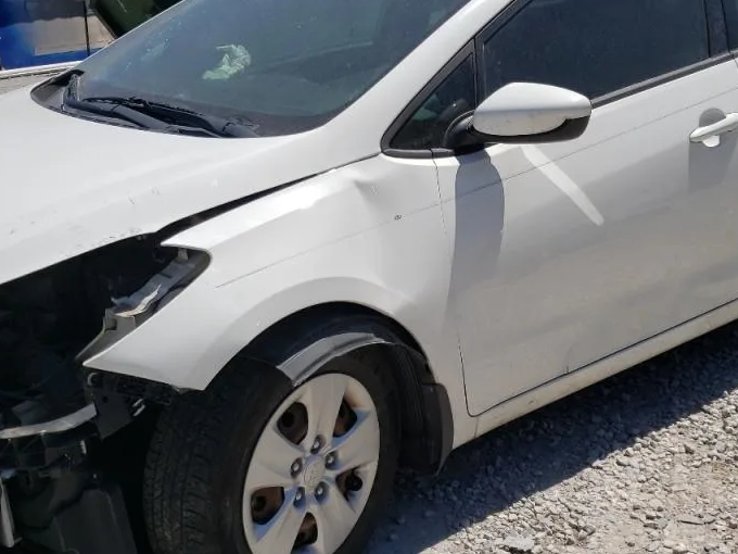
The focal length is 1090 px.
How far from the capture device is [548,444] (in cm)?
364

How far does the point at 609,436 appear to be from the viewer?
366 centimetres

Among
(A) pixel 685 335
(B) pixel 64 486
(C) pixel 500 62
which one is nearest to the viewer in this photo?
(B) pixel 64 486

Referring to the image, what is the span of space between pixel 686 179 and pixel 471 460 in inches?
44.4

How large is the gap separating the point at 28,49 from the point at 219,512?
14.2m

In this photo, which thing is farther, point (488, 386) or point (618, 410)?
point (618, 410)

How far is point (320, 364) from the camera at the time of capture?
262 cm

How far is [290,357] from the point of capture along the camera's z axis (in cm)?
259

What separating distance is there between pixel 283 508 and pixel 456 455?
3.28 feet

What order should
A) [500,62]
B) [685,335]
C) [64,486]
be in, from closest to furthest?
[64,486]
[500,62]
[685,335]

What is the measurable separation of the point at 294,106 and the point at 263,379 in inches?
31.5

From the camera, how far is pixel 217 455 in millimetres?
2531

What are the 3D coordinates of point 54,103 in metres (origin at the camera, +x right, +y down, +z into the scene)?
(-1.00, -0.55, 3.47)

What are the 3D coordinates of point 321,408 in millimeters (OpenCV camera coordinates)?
(-117, 326, 2732)

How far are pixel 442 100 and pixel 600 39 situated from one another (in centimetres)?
70

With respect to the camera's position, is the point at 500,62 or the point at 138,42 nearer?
the point at 500,62

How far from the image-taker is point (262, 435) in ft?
8.53

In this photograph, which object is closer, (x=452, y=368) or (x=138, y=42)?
(x=452, y=368)

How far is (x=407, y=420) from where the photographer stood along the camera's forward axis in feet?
9.82

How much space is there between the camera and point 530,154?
305 cm

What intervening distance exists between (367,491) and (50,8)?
46.2ft

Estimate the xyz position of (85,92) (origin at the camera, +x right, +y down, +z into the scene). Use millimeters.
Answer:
(-904, -587, 3456)

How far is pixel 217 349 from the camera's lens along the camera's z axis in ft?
8.06
